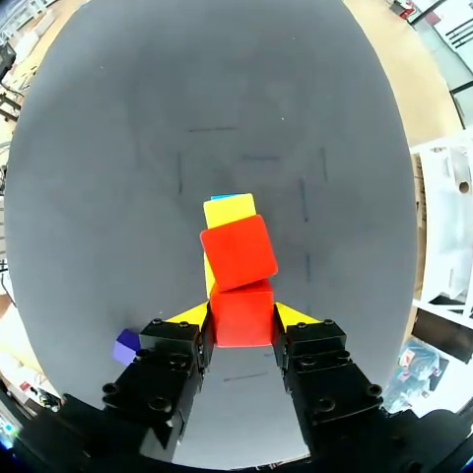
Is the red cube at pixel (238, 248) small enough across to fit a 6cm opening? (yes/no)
yes

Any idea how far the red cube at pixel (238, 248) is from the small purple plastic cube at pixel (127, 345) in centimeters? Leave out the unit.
18.4

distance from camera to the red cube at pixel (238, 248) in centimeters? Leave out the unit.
9.4

